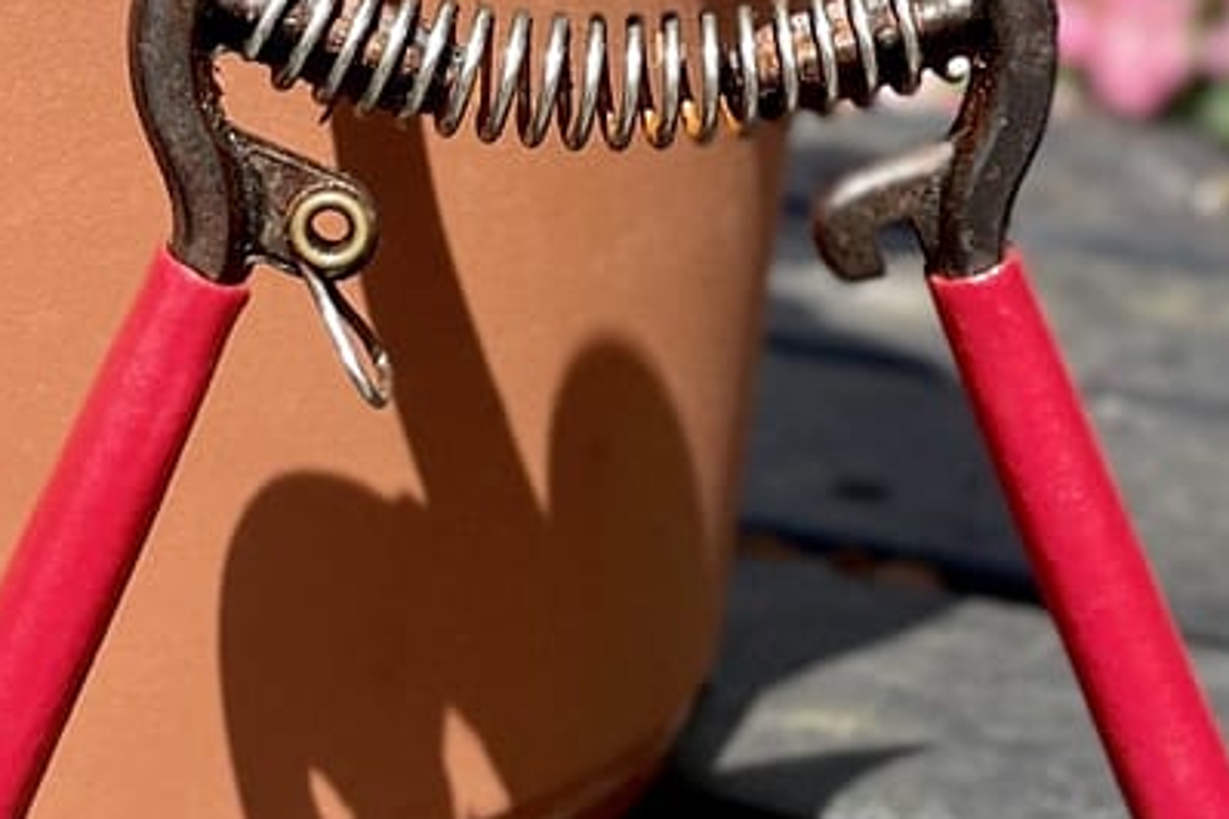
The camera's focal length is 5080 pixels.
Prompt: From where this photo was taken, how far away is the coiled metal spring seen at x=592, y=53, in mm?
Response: 445

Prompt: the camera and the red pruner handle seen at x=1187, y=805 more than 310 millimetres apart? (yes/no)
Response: yes

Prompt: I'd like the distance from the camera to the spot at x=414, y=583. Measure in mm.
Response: 483

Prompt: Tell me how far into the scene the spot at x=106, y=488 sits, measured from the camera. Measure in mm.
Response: 431

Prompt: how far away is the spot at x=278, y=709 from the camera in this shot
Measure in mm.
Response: 477

